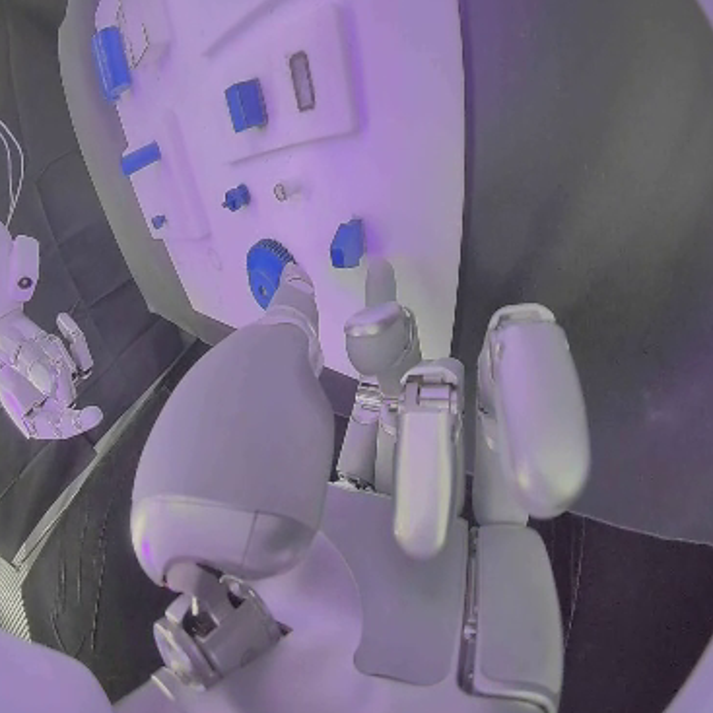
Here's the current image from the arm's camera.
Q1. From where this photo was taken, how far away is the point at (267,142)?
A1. 13.4 centimeters, roughly.

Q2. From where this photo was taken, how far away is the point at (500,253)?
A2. 12.1 centimeters, roughly.

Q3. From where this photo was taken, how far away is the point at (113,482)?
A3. 67.5 centimeters, roughly.

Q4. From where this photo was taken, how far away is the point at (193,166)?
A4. 18.3 centimeters, roughly.

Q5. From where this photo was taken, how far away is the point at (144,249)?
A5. 36.7 centimeters, roughly.

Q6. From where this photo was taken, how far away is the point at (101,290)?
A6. 70.1 centimeters, roughly.

